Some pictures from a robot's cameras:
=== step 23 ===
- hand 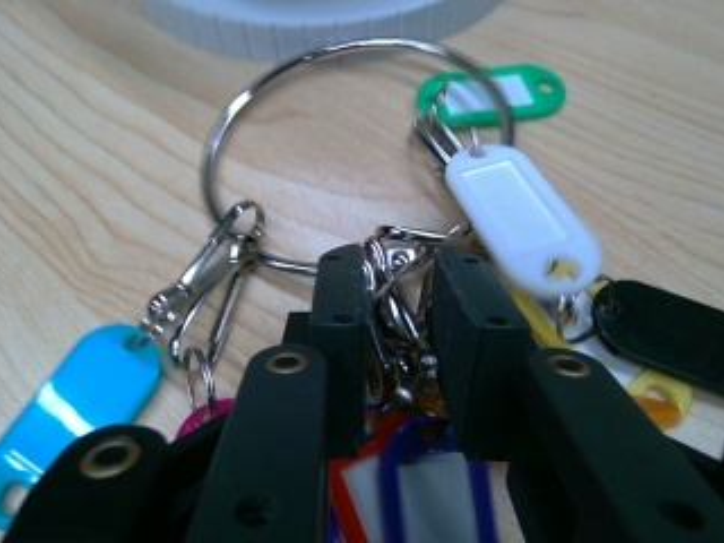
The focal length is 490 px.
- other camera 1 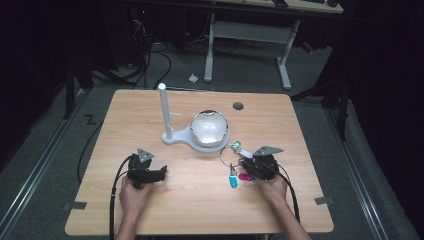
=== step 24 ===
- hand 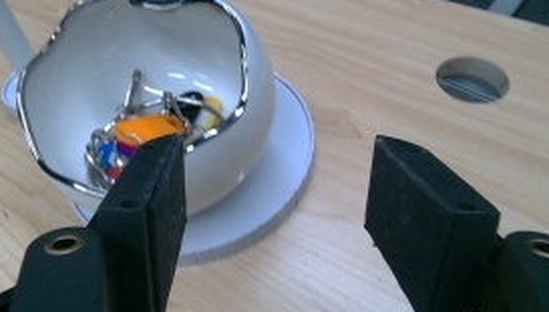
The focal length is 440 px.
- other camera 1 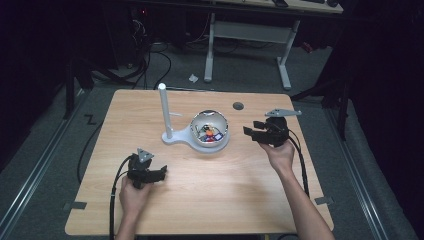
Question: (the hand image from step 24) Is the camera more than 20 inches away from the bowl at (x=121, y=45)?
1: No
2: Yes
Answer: 1

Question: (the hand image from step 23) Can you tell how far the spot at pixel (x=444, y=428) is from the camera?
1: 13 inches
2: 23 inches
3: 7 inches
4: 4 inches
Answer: 4

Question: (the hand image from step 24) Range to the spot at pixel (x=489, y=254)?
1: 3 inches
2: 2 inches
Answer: 1

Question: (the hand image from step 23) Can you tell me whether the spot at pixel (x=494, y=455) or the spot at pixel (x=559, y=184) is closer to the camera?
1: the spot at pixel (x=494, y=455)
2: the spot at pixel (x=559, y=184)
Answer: 1

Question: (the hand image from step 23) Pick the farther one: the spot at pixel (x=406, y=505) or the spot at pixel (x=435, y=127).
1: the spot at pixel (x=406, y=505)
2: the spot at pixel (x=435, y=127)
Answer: 2

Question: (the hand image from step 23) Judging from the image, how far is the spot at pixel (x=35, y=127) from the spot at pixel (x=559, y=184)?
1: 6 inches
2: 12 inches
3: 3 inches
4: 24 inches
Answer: 1

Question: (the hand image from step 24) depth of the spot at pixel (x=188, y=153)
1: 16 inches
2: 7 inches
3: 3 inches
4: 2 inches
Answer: 2

